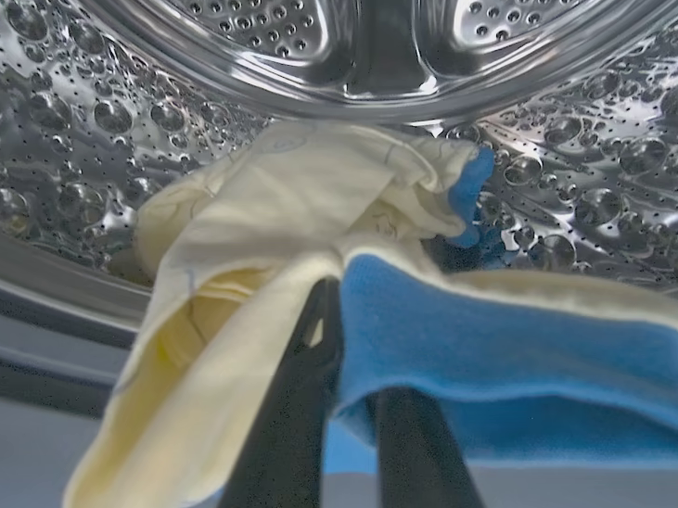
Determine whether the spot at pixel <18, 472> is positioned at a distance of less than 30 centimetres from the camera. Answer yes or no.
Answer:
Yes
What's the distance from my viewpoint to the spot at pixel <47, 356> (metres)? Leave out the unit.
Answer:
0.192
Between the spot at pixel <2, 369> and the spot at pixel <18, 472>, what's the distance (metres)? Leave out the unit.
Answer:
0.040
